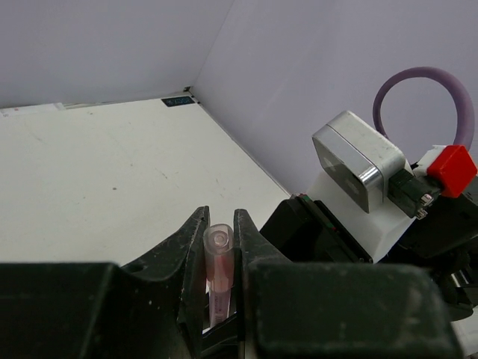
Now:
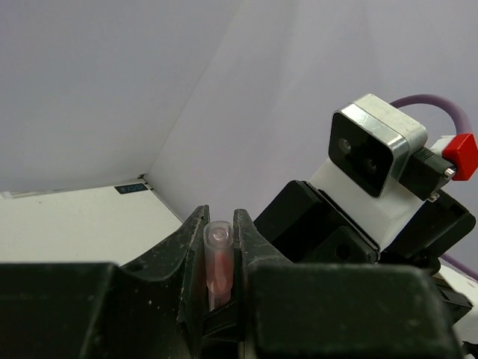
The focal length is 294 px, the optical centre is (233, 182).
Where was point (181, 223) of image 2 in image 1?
[229, 137]
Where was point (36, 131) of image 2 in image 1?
[77, 36]
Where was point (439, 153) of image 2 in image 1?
moved
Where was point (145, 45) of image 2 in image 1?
out of view
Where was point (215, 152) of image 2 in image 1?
[266, 60]
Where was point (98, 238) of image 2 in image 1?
[150, 150]
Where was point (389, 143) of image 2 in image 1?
moved
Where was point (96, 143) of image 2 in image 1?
[139, 50]
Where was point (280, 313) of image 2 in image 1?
on the gripper
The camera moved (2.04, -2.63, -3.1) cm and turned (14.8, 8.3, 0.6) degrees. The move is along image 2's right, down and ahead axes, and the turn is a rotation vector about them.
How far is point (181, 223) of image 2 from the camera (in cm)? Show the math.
Same point in image 1: (229, 137)
Lens distortion: small
Without the rotation = (229, 137) rotated by (-14.8, -8.3, -0.6) degrees = (186, 214)
Shift in y = 214 - 223 = -9 px, too small to triangulate
Depth by eye ≈ 80.5 cm
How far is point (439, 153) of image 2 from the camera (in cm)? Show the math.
Same point in image 1: it moved, so can't triangulate
Depth by eye ≈ 13.9 cm
